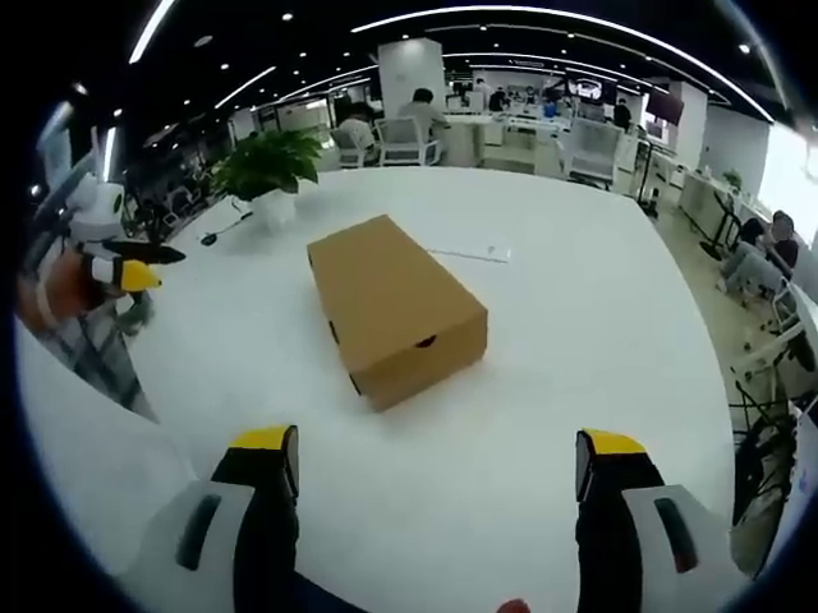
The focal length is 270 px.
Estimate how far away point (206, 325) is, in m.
0.441
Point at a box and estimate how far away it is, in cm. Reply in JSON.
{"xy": [407, 326], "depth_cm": 27.1}
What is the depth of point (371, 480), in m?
0.241
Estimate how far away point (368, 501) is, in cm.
22.5
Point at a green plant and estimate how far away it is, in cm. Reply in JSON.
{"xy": [271, 160], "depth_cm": 57.2}
